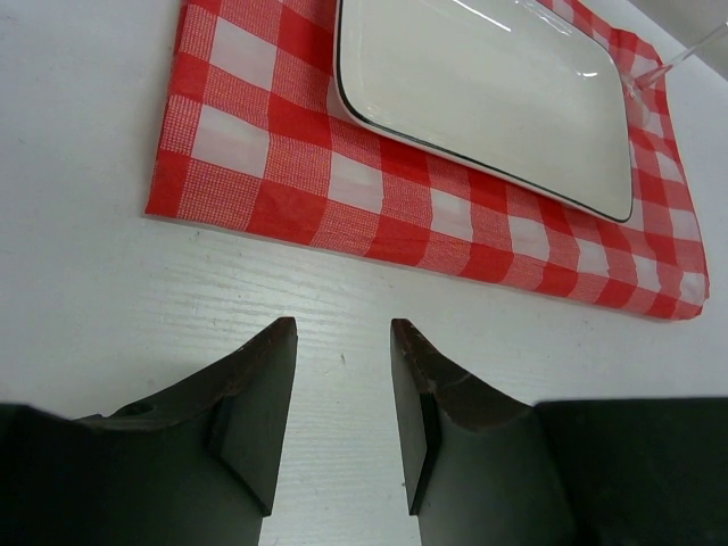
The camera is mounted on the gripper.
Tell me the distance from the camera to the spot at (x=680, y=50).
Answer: 20.7 inches
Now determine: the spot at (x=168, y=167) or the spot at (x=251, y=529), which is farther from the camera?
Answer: the spot at (x=168, y=167)
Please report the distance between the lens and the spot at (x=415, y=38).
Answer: 10.8 inches
